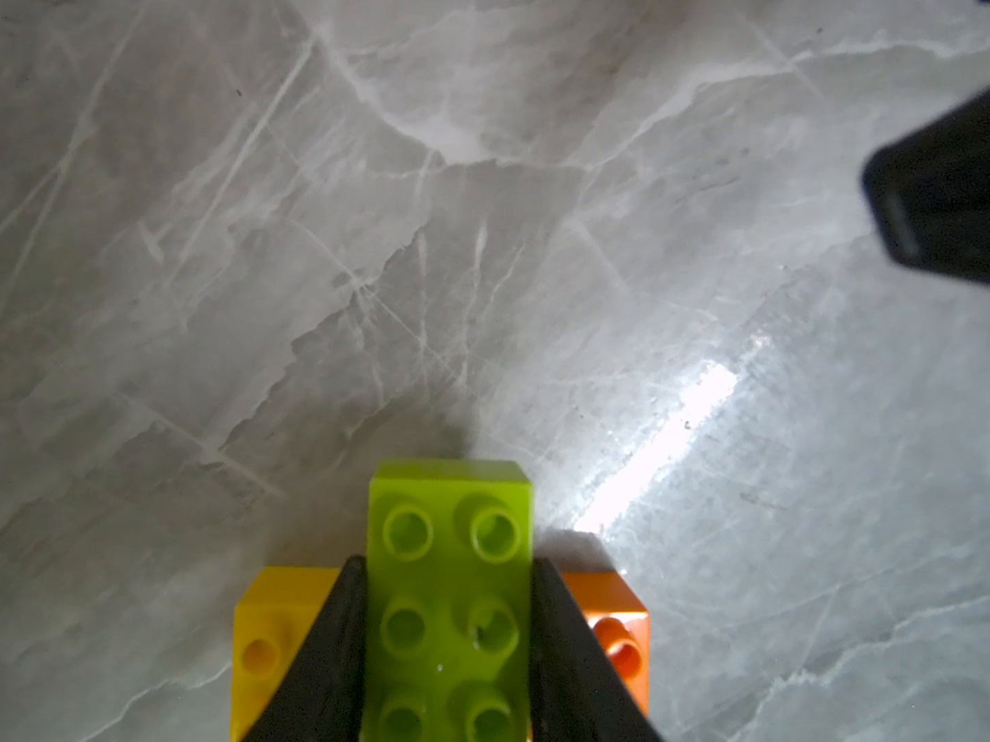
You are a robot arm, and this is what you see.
How far away does the lime green lego brick located at <451, 511> sit from the point where this was shot, in centimeters? Answer in JSON.
Answer: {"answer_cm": 8.6}
Figure out whether the orange brick located at <616, 614> lies left or right of the hand. Answer in JSON.
Answer: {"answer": "right"}
Find the depth of the orange brick located at <616, 614>. (Unit: centimeters) Answer in JSON.
Answer: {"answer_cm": 10.8}
In the wrist-mounted camera's frame, is an up or a down shift needed to point at the orange brick located at <616, 614>? Answer in JSON.
Answer: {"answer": "down"}
Gripper-frame vertical error to the lime green lego brick located at <451, 511>, in centimeters? Answer in JSON. Count down as positive.
Answer: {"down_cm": -2.1}
sideways offset the lime green lego brick located at <451, 511> vs gripper
(Unit: centimeters) Answer in JSON. Positive means right.
Answer: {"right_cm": 0.1}
